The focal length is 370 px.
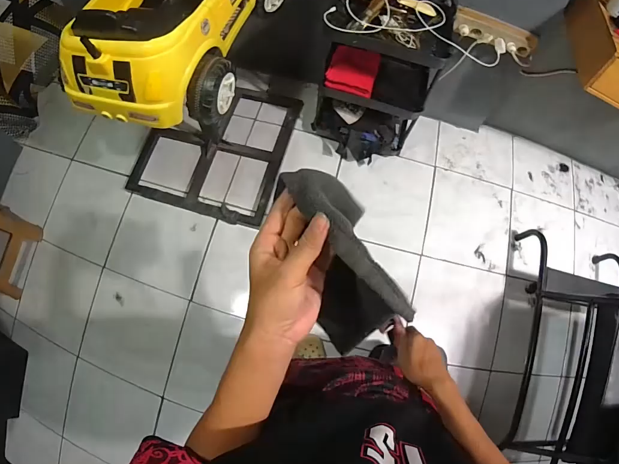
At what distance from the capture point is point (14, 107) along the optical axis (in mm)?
1207

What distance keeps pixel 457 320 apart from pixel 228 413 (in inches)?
46.75

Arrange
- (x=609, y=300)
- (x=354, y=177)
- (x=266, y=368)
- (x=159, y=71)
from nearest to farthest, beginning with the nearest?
1. (x=266, y=368)
2. (x=159, y=71)
3. (x=609, y=300)
4. (x=354, y=177)

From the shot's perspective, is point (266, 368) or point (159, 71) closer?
point (266, 368)

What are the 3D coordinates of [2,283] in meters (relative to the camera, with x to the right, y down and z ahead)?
(-1.398, 0.276, 1.236)

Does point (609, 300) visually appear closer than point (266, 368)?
No

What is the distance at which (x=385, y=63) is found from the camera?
115.1 cm

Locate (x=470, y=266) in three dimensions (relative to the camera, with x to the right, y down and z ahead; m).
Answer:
(0.622, 0.145, 1.336)

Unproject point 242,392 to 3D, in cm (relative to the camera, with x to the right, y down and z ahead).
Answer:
(-6.1, 14.8, 31.1)

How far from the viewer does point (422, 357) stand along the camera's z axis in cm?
47.9

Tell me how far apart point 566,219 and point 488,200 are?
0.453m

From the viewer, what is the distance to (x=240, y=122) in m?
1.485

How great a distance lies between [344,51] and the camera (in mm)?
1139

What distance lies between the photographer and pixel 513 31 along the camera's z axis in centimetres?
91.9

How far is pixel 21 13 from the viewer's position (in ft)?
3.721

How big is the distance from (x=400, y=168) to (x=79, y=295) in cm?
140.4

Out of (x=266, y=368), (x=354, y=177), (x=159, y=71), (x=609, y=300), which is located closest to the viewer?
(x=266, y=368)

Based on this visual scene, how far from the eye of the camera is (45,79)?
1456mm

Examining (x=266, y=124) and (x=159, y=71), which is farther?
(x=266, y=124)

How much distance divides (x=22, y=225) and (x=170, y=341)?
87.6 cm

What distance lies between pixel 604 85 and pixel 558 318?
104.2 cm

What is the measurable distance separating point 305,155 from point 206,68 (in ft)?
2.548

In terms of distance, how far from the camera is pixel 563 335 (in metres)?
1.274
